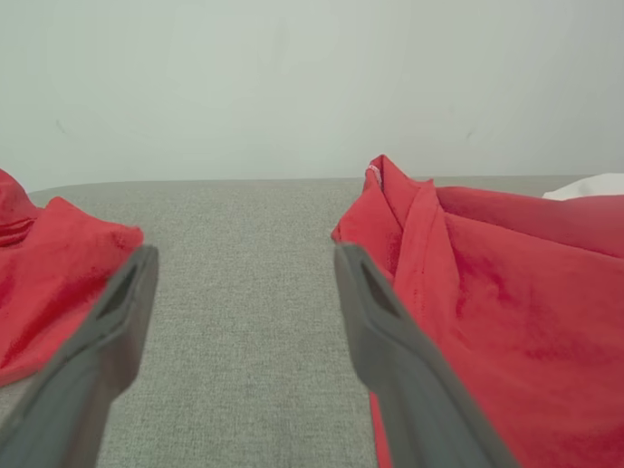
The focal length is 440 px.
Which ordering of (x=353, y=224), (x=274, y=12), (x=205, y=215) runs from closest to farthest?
(x=353, y=224) < (x=205, y=215) < (x=274, y=12)

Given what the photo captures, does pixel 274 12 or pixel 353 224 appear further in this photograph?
pixel 274 12

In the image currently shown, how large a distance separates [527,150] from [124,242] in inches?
23.94

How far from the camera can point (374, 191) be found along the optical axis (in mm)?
364

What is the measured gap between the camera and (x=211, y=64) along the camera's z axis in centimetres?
57.8

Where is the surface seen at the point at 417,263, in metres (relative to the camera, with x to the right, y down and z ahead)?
(0.064, 0.019, 0.281)

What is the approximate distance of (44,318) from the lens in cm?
23.3

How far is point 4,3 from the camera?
0.506m

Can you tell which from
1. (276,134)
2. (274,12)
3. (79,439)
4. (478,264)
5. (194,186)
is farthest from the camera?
(276,134)

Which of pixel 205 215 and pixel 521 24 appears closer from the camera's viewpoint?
pixel 205 215

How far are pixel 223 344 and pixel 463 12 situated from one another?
21.29 inches

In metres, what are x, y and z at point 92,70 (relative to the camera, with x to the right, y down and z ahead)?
(-0.294, -0.223, 0.558)

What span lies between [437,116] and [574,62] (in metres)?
0.185

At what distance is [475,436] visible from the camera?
68 mm

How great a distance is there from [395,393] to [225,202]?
1.163 feet

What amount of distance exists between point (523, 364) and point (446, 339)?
46 millimetres

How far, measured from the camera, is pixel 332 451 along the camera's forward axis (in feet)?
0.670

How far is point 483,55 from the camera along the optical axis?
0.619m

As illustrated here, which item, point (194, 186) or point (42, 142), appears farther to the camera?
point (42, 142)

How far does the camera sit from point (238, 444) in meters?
0.202

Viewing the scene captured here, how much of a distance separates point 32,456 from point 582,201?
358 millimetres

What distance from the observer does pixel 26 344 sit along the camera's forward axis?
221mm

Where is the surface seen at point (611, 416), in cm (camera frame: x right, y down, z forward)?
(14.1, 8.7, 22.2)
